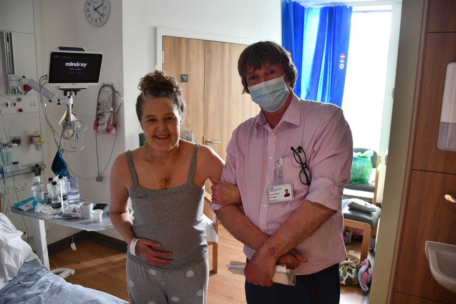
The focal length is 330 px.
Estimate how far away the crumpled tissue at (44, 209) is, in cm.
218.4
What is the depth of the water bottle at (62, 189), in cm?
230.5
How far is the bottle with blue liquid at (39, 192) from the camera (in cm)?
234.4
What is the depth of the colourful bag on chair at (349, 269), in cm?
274.2
